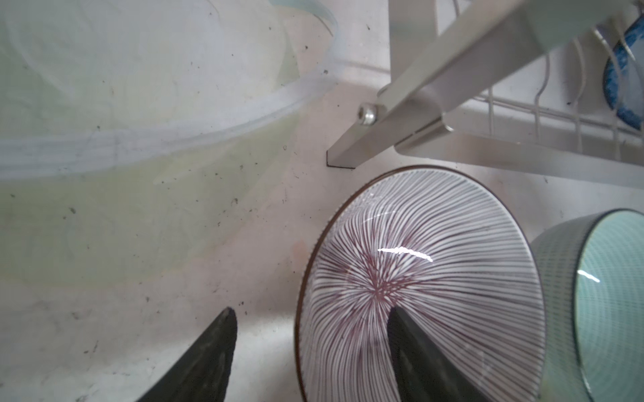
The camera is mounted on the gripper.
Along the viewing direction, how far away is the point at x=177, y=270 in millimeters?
116
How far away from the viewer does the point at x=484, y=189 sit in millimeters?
98
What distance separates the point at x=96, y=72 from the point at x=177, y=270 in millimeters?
105
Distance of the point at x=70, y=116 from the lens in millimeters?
111
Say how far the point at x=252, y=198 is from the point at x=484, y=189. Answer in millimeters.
114
